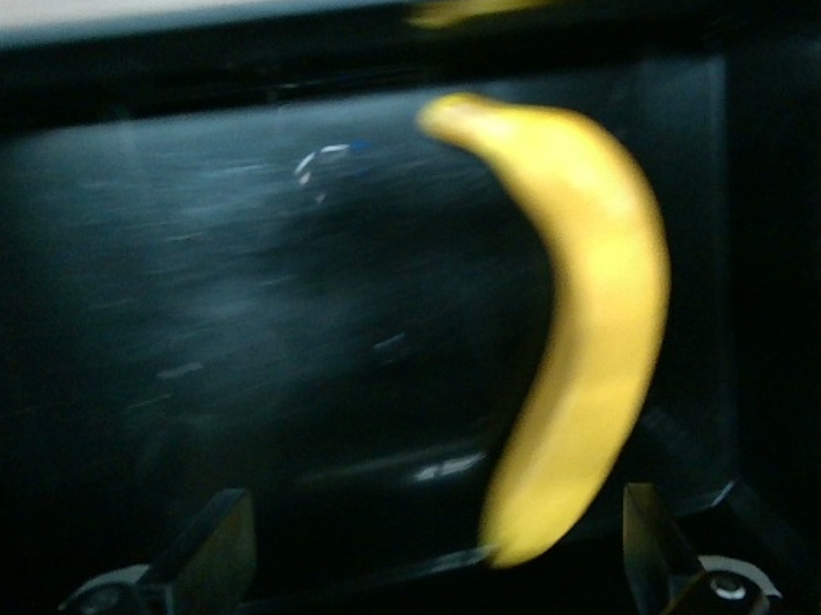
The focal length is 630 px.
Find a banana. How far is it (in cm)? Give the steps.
Position in the image: (591, 336)
Opposite edges: (532, 107), (589, 505)
Size in pixels = √((589 − 532)² + (505 − 107)²) = 402 px
Real size ≈ 15.9 cm
Distance = focal length × real size ÷ size in pixels = 630 × 15.9 ÷ 402 = 24.9 cm
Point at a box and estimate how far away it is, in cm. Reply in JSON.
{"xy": [200, 271], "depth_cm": 23.8}
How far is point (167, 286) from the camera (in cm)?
23.7
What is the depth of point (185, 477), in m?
0.255
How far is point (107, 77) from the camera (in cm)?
17.6
